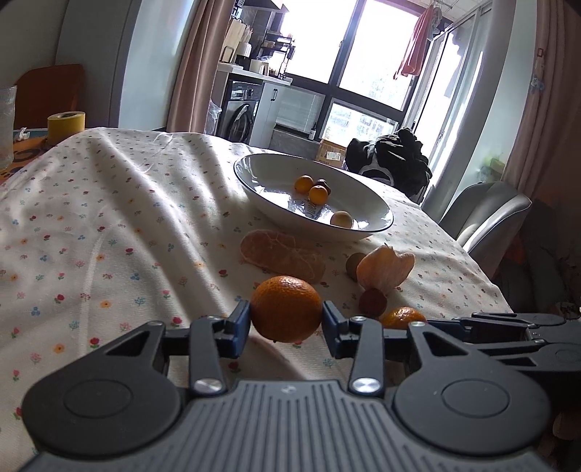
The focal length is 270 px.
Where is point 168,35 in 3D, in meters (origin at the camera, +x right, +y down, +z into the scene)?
(-0.475, -0.829, 0.766)

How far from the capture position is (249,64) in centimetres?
168.8

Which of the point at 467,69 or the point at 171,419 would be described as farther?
the point at 467,69

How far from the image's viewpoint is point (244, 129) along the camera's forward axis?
193.0 cm

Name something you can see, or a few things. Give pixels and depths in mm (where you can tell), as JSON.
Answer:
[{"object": "grey chair", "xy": [486, 214]}, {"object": "whole tangerine", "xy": [285, 308], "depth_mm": 131}]

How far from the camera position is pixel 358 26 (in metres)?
2.04

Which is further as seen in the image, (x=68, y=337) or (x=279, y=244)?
(x=279, y=244)

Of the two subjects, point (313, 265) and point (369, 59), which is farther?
point (369, 59)

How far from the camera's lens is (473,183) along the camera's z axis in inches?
45.50

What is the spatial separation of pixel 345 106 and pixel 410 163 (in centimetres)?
177.3

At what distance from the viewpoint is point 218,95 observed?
4.677 feet

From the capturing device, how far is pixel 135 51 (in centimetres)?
66.2

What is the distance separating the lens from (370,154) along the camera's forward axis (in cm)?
122.2

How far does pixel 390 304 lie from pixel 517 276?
137.7 cm

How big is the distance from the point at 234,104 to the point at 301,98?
132.1 centimetres

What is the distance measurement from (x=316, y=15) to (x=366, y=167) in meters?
2.21

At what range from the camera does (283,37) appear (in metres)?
2.24

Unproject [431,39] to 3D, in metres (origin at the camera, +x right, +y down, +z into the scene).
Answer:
(1.221, -1.711, 1.536)
